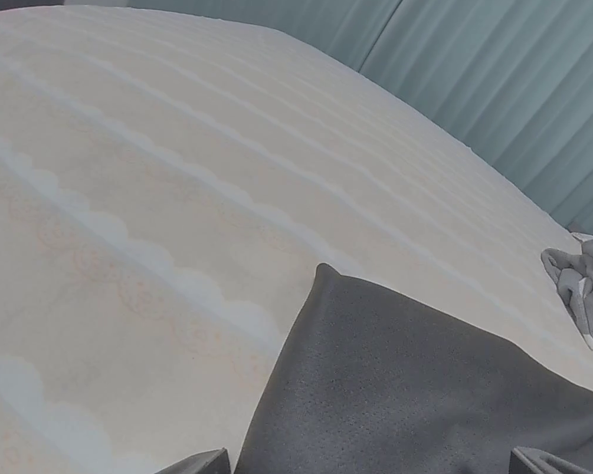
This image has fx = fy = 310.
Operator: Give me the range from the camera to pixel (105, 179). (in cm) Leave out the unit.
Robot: 17.4
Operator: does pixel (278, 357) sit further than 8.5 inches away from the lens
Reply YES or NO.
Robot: NO
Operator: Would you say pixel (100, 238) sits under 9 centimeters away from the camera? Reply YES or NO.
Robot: NO
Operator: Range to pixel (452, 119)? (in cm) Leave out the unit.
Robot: 129.3
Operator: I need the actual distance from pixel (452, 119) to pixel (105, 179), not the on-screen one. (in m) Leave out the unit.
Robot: 1.476
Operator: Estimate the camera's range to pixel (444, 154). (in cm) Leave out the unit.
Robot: 64.6
